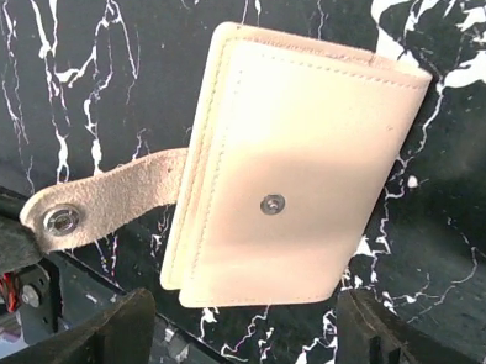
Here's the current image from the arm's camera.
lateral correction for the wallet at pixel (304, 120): right
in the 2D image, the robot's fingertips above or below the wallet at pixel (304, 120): below
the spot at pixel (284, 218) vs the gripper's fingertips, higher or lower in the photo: higher
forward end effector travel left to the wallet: 4.4 centimetres
